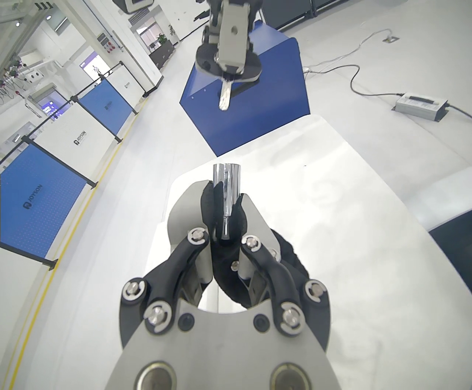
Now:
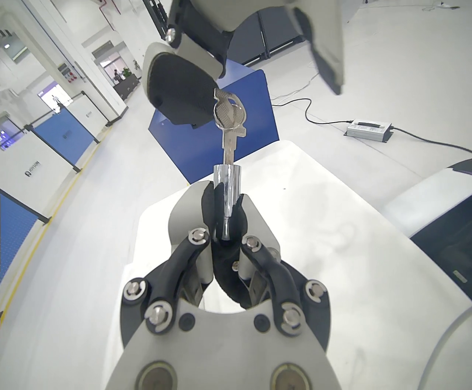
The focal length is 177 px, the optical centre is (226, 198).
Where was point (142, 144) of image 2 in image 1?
[176, 116]
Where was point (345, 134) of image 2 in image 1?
[393, 109]
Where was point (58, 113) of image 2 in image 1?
[100, 84]
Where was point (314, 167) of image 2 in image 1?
[339, 145]
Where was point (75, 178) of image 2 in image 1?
[117, 148]
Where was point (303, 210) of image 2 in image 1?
[320, 188]
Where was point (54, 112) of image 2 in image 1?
[95, 83]
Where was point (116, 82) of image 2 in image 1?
[152, 49]
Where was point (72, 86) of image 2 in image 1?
[111, 57]
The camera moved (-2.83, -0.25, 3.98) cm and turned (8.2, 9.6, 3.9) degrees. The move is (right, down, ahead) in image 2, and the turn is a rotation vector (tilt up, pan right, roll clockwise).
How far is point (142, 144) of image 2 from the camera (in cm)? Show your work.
Same point in image 1: (176, 116)
Lens distortion: small
Corrected for the turn = (176, 116) rotated by (-8.2, -9.6, -3.9) degrees = (141, 145)
Parallax in x = 141 − 142 = -1 px, too small to triangulate
Depth by eye ≈ 307.4 cm
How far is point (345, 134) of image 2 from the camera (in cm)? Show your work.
Same point in image 1: (393, 109)
Lens distortion: too large to triangulate
Depth by eye ≈ 135.5 cm
